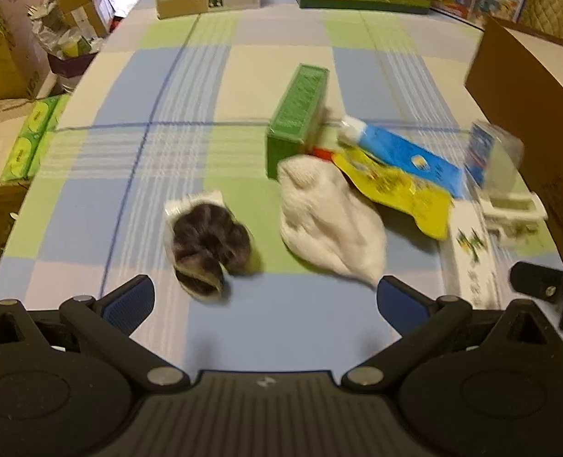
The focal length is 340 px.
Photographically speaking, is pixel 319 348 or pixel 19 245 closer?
pixel 319 348

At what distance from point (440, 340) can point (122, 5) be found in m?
1.670

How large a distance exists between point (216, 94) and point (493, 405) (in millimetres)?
380

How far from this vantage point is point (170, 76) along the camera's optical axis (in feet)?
1.243

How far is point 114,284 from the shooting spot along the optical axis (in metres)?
0.237

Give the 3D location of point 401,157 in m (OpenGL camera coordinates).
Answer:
(0.116, 0.067, -0.311)

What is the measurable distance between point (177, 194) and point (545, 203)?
37.0 centimetres

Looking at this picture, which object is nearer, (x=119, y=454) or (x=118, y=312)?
(x=119, y=454)

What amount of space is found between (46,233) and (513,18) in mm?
828

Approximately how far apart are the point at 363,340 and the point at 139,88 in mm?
365

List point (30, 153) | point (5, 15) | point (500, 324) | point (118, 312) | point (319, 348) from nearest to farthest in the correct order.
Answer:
point (500, 324)
point (118, 312)
point (319, 348)
point (30, 153)
point (5, 15)

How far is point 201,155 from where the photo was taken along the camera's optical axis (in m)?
0.312

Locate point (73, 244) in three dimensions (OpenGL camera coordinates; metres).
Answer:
(-0.175, -0.018, -0.252)

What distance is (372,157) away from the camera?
1.029ft

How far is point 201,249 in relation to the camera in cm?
22.2

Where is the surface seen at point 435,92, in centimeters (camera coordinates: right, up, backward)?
(20.5, 17.3, -39.0)

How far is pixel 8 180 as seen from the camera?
49.3cm

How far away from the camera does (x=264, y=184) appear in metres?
0.297

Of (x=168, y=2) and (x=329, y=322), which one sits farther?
(x=168, y=2)

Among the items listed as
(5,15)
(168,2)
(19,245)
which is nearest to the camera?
(19,245)

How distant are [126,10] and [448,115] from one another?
4.883 ft

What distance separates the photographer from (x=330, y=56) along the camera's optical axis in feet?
1.368

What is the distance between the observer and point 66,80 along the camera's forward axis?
0.859 metres
